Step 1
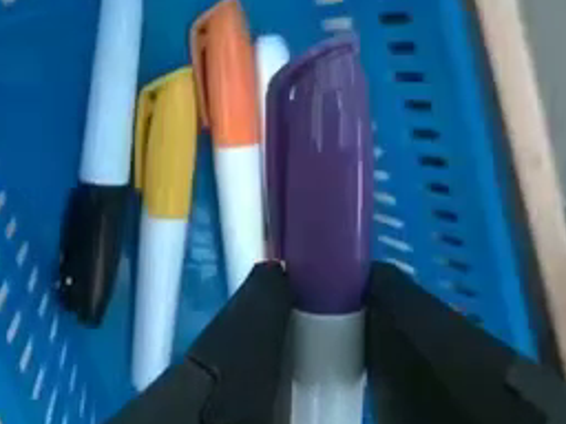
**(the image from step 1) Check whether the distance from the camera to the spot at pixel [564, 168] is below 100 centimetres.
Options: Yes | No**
No

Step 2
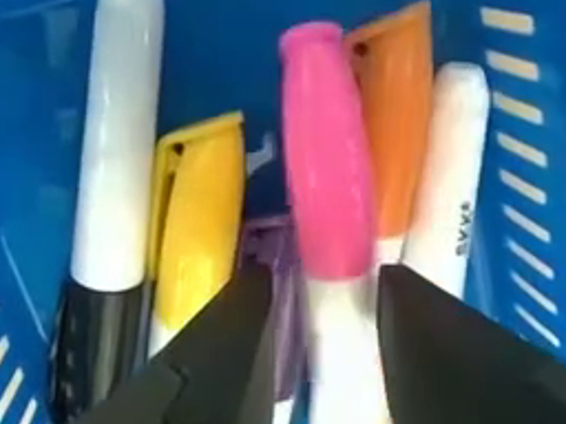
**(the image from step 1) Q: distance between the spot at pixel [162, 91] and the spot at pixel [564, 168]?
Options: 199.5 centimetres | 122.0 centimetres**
122.0 centimetres

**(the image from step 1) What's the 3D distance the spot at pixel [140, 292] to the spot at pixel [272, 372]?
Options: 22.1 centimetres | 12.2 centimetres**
12.2 centimetres

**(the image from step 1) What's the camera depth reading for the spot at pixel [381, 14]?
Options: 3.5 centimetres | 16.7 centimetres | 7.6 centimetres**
16.7 centimetres

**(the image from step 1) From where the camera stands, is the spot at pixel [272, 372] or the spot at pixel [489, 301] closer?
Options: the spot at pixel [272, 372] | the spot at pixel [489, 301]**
the spot at pixel [272, 372]

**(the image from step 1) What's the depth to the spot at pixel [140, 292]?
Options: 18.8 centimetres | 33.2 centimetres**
18.8 centimetres

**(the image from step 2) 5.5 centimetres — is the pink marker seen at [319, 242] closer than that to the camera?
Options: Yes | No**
No

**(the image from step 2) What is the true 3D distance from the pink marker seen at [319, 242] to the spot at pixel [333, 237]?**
0.2 centimetres

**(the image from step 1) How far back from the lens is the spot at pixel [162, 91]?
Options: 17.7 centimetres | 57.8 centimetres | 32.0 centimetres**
17.7 centimetres

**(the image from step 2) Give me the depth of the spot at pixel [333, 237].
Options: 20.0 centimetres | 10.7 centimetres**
10.7 centimetres

